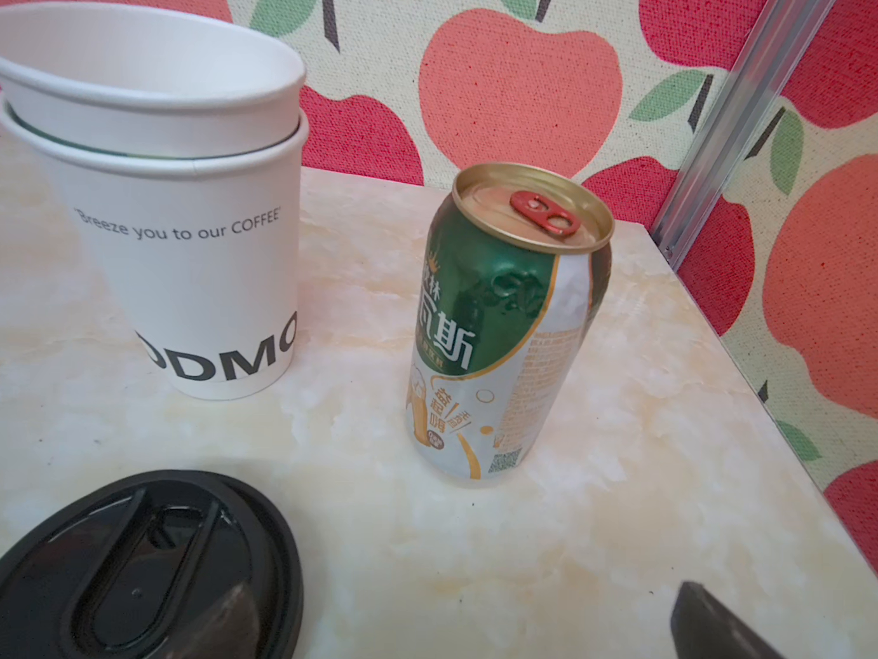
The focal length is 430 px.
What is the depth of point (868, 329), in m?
0.284
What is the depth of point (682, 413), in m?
0.257
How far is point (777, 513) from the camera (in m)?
0.222
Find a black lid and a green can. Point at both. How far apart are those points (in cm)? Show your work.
Black lid: at (111, 576), depth ≈ 12.4 cm
Green can: at (522, 229), depth ≈ 12.8 cm
Difference in the image plane ≈ 15.4 cm
Depth difference = 12.8 - 12.4 = 0.4 cm
Distance = √(difference in the image plane² + depth difference²) = √(15.4² + 0.4²) = 15.4 cm
